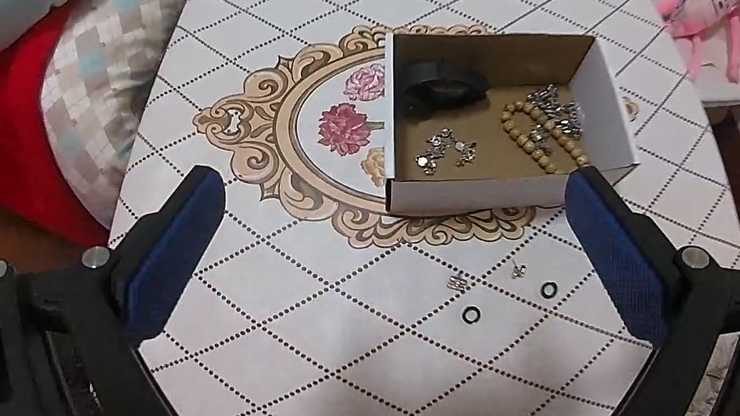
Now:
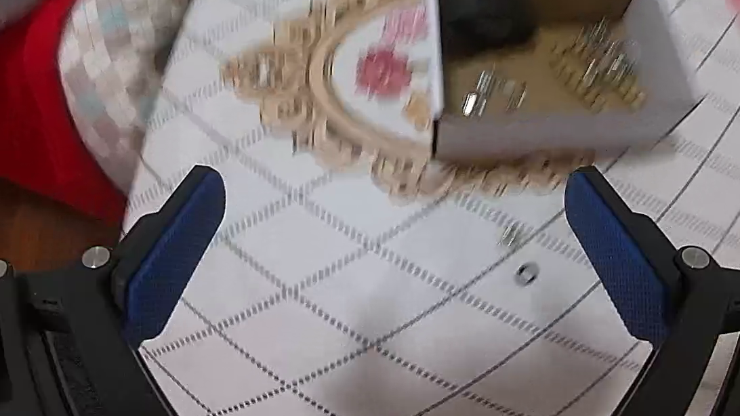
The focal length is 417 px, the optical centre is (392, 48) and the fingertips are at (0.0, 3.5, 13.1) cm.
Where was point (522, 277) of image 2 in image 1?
[467, 318]
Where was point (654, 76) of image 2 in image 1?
[597, 139]
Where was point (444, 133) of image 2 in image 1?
[397, 191]
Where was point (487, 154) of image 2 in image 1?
[437, 210]
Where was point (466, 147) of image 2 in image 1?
[418, 204]
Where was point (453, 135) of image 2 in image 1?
[406, 193]
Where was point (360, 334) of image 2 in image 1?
[322, 364]
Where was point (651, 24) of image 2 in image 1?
[597, 88]
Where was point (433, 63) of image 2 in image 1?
[388, 127]
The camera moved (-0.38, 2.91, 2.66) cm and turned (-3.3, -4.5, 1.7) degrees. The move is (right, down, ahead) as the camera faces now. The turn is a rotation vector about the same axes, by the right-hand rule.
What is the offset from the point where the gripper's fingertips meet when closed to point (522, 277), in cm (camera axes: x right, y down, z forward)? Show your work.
Same point in image 1: (467, 318)
Lens distortion: too large to triangulate
Depth by eye ≈ 23.0 cm
Right of the camera ≈ 8.4 cm
Down from the camera ≈ 14.8 cm
Offset = (right, down, depth) − fingertips = (8.4, 14.8, 23.0) − (0.0, 3.5, 13.1) = (8.4, 11.3, 9.9) cm
If I closed now, would that point be between the fingertips? no
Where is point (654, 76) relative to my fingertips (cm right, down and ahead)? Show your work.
Same point in image 1: (597, 139)
Lens distortion: too large to triangulate
Depth by eye ≈ 27.5 cm
Right of the camera ≈ 20.2 cm
Down from the camera ≈ 2.2 cm
Offset = (right, down, depth) − fingertips = (20.2, 2.2, 27.5) − (0.0, 3.5, 13.1) = (20.2, -1.3, 14.4) cm
If I closed now, would that point be between the fingertips? no
